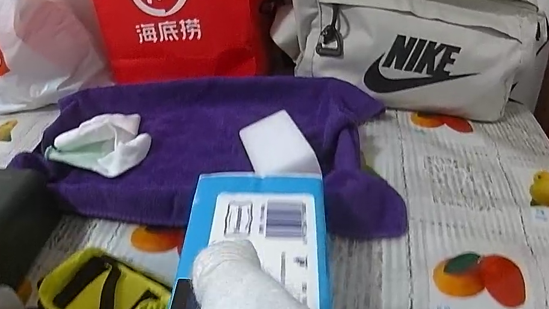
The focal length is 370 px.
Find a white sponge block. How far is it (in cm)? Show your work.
Position in the image: (280, 149)
Opposite edges: (251, 163), (307, 140)
Span in the image = sqrt((307 - 251)^2 + (163 - 140)^2) = 61 px
True span: about 5.0 cm
Depth = focal length * true span / span in the image = 370 * 5.0 / 61 = 30.3 cm
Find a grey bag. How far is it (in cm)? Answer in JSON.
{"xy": [409, 40], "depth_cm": 35.4}
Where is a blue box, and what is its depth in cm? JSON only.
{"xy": [265, 233], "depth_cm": 21.8}
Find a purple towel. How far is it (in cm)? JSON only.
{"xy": [192, 143], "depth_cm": 39.7}
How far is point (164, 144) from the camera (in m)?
0.40
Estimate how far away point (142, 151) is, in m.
0.38
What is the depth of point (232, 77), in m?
0.44
